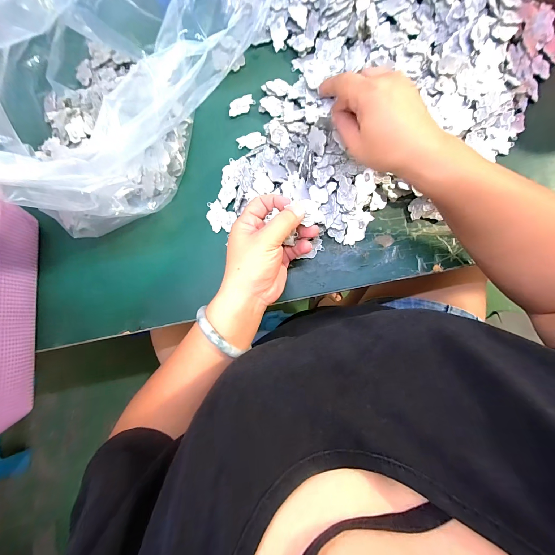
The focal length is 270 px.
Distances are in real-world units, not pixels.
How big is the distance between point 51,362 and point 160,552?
1126 millimetres

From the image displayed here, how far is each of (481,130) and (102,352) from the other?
1.31m

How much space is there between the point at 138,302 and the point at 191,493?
0.779 feet

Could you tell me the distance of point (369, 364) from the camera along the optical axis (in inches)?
7.39

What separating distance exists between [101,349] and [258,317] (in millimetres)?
1097

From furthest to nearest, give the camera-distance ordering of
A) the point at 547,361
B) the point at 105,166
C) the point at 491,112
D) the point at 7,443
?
the point at 7,443 → the point at 491,112 → the point at 105,166 → the point at 547,361

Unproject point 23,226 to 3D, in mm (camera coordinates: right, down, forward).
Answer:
(-297, -60, 312)

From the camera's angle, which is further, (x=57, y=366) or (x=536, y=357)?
(x=57, y=366)

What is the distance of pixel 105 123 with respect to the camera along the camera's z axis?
7.82 inches

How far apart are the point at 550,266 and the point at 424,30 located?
331 mm

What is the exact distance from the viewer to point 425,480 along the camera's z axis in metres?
0.13

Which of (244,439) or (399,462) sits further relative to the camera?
(244,439)

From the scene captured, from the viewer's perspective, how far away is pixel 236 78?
35.9 cm

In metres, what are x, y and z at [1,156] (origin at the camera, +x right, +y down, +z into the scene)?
(-0.204, -0.089, 0.197)

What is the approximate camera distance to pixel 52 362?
3.124 ft

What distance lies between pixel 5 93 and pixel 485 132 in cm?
59.5

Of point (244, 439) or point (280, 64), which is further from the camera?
point (280, 64)

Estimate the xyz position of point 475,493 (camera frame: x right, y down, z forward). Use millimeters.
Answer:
(92, 100, 124)

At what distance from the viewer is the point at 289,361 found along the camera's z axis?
0.20 m

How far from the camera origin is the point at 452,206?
24.3 centimetres

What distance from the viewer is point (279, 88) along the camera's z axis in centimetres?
34.3

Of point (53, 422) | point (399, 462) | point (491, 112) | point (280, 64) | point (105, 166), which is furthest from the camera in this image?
point (53, 422)

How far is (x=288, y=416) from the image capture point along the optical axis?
0.17 metres
